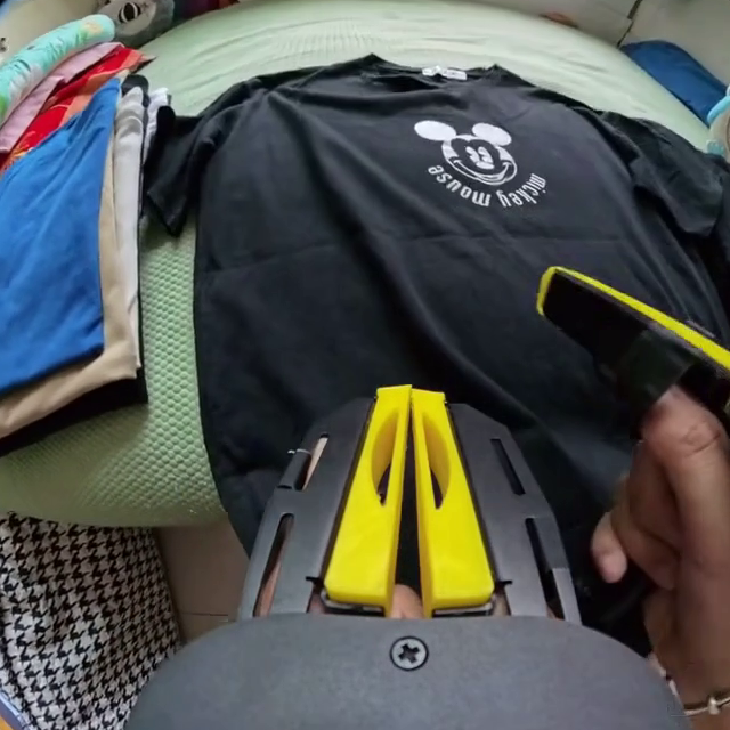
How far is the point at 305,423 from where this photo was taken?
0.704 feet

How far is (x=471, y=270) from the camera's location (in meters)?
0.24

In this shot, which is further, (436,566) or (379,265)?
(379,265)

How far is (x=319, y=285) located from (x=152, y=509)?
0.762ft

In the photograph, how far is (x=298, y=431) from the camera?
0.21m

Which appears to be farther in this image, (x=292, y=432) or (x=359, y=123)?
(x=359, y=123)

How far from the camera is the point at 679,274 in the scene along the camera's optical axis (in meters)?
0.23

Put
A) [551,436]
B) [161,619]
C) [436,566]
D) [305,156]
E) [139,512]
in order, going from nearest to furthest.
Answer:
[436,566]
[551,436]
[139,512]
[305,156]
[161,619]

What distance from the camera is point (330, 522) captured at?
7.1cm

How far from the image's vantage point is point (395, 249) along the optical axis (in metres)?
0.25

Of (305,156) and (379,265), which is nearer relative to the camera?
(379,265)

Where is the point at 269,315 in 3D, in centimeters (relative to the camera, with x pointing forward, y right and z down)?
(23.8, -7.2, -3.8)

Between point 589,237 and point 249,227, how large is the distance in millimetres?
315

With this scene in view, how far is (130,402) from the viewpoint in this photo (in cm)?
21.3

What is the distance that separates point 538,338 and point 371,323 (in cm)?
12.7

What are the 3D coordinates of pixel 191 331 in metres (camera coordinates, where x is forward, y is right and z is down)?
(0.240, -0.140, -0.030)

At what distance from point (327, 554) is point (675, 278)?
15.92 inches

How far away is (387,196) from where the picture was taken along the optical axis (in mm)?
267

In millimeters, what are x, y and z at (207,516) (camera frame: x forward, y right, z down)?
(230, -135, 119)

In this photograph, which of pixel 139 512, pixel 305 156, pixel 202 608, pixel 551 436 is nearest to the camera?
pixel 551 436

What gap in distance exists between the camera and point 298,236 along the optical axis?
25.5 cm

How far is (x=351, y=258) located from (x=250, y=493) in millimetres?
189

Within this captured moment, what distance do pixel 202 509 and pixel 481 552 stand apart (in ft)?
0.80
